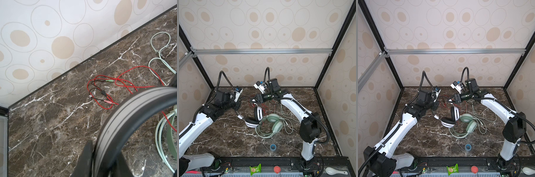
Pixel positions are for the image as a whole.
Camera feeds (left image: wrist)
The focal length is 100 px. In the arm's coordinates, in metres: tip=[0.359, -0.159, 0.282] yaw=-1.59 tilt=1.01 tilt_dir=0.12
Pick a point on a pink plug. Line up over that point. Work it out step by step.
Pink plug: pixel (107, 101)
Spot straight below the gripper: (100, 145)
Error right in the image ≈ -0.027 m, after correcting for the viewing angle (in raw pixels, the point is right of the landing spot)
Error up in the image ≈ 0.156 m
Image right, in the arm's axes = (cos(yaw), sin(yaw)) = (cos(-1.59), sin(-1.59)) = (-0.019, -1.000)
Image up, in the arm's axes = (-sin(yaw), cos(yaw)) = (1.000, -0.019)
Move = error right × image right + error up × image up = -0.027 × (-0.019, -1.000) + 0.156 × (1.000, -0.019) = (0.157, 0.024) m
Goal = tip + move = (0.359, -0.159) + (0.157, 0.024) = (0.516, -0.135) m
Distance to move = √(0.157² + 0.024²) = 0.159 m
Lined up already (within 0.02 m)? 0.159 ≥ 0.02, so no
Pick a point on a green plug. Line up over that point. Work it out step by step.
Green plug: pixel (109, 80)
Spot straight below the gripper: (100, 145)
Error right in the image ≈ -0.013 m, after correcting for the viewing angle (in raw pixels, the point is right of the landing spot)
Error up in the image ≈ 0.246 m
Image right, in the arm's axes = (cos(yaw), sin(yaw)) = (cos(-1.59), sin(-1.59)) = (-0.019, -1.000)
Image up, in the arm's axes = (-sin(yaw), cos(yaw)) = (1.000, -0.019)
Move = error right × image right + error up × image up = -0.013 × (-0.019, -1.000) + 0.246 × (1.000, -0.019) = (0.246, 0.008) m
Goal = tip + move = (0.359, -0.159) + (0.246, 0.008) = (0.605, -0.151) m
Distance to move = √(0.246² + 0.008²) = 0.246 m
Lined up already (within 0.02 m)? 0.246 ≥ 0.02, so no
